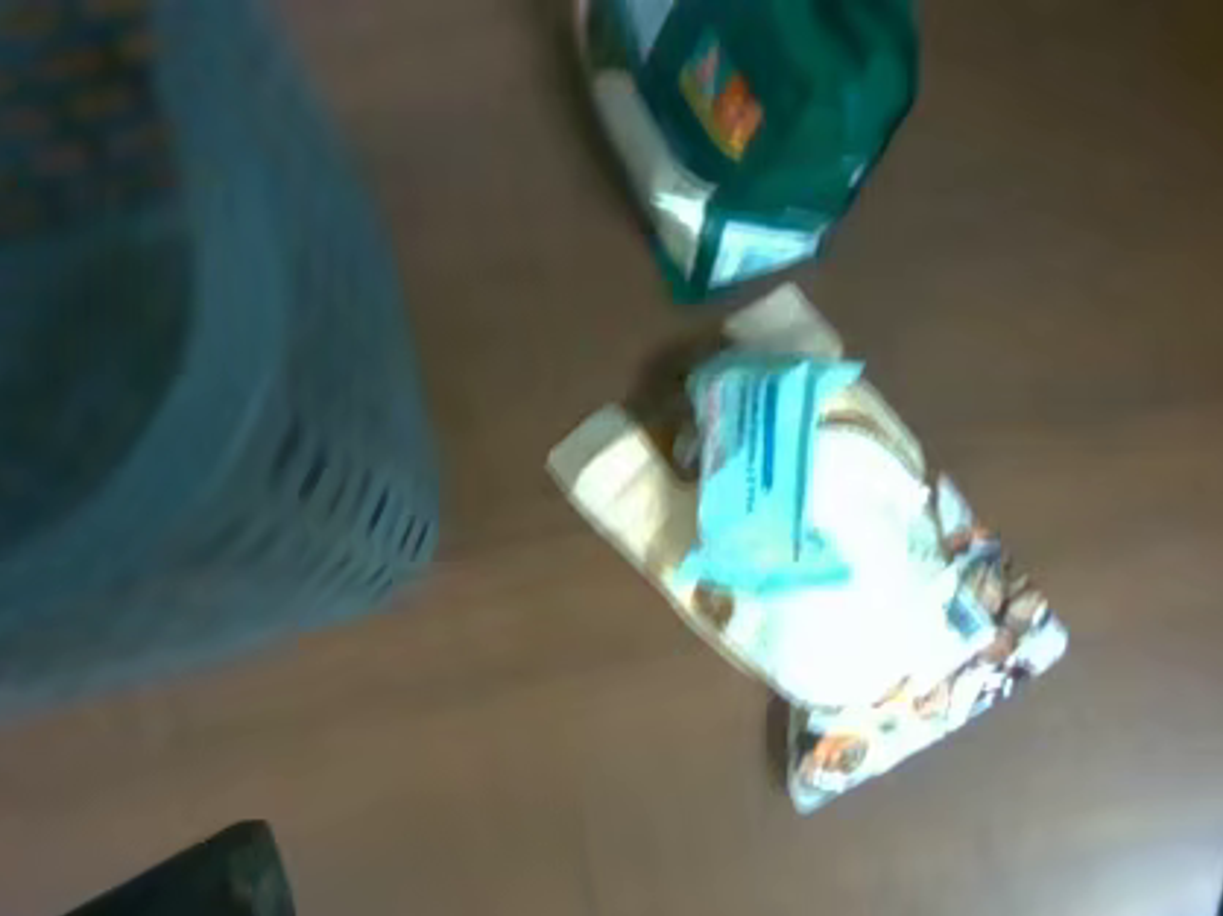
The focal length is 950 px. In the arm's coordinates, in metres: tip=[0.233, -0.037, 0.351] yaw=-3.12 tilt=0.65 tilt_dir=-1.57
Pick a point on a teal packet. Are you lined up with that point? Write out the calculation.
Teal packet: at (762, 554)
Where the gripper would land if it went straight down: (751, 763)
Error right in the image ≈ 0.004 m
Error up in the image ≈ 0.090 m
Image right, in the arm's axes = (cos(yaw), sin(yaw)) = (cos(-3.12), sin(-3.12)) = (-1.000, -0.022)
Image up, in the arm's axes = (-sin(yaw), cos(yaw)) = (0.022, -1.000)
Move = error right × image right + error up × image up = 0.004 × (-1.000, -0.022) + 0.090 × (0.022, -1.000) = (-0.002, -0.090) m
Target = tip + move = (0.233, -0.037) + (-0.002, -0.090) = (0.231, -0.127) m
Distance to move = √((-0.002)² + (-0.090)²) = 0.090 m
Lined up (within 0.02 m)? 0.090 ≥ 0.02, so no
